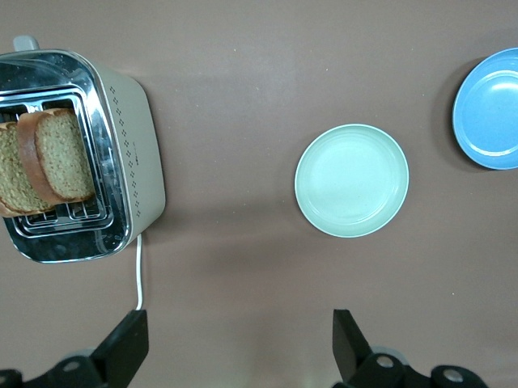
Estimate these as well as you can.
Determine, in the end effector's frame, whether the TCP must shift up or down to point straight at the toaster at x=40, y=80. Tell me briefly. It's up in the gripper's frame.
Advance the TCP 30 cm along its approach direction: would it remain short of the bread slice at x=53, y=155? no
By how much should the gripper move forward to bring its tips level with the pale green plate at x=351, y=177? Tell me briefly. Roughly 39.9 cm.
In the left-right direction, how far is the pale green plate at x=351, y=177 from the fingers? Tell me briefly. About 16.9 cm to the right.
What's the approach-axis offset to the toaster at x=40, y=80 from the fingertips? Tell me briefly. Approximately 19.4 cm.
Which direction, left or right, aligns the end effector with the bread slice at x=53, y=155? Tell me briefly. Looks like left.
